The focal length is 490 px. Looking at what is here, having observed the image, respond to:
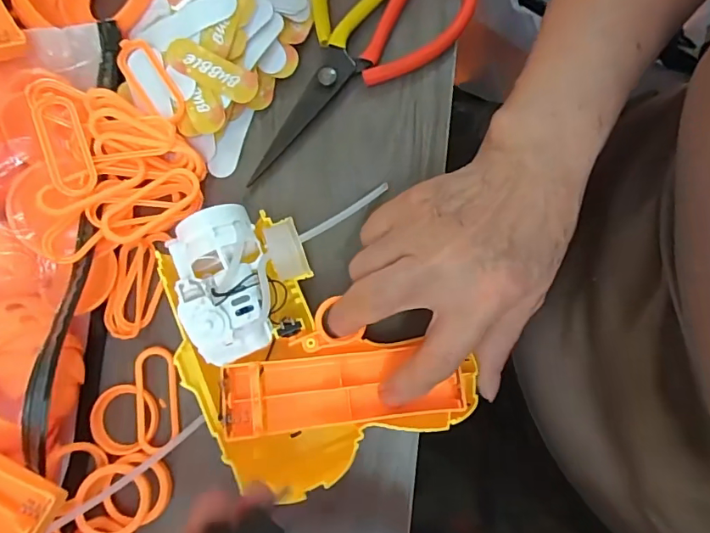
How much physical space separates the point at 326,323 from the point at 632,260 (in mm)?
159

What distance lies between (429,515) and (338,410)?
9.62 inches

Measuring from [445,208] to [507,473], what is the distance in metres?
0.253

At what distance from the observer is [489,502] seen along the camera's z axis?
38.0 cm

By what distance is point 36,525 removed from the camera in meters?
0.197

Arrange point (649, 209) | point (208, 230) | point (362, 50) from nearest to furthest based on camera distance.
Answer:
point (208, 230), point (649, 209), point (362, 50)

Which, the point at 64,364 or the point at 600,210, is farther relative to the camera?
the point at 600,210

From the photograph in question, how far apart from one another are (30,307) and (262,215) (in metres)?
0.124

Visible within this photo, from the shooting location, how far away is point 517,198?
21.8 cm

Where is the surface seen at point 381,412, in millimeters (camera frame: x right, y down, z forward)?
(13, 70, 233)

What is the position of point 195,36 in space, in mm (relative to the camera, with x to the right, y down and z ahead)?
(-86, -125, 264)

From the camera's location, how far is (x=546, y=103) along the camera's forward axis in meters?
0.226

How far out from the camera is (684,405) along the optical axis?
22.7 centimetres

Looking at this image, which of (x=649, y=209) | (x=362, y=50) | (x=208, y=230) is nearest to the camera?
(x=208, y=230)

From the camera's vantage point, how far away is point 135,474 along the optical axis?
24.2 cm

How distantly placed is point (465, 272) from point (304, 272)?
0.079 metres

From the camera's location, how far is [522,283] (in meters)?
0.204

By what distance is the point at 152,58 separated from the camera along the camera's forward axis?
26.9 centimetres

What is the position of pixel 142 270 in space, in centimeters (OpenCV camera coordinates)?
(-11.7, 0.2, 26.7)

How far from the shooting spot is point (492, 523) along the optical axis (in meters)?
0.378

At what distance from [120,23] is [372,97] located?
14.7 cm

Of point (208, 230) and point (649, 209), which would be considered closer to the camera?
point (208, 230)

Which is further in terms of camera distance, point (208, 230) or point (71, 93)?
point (71, 93)
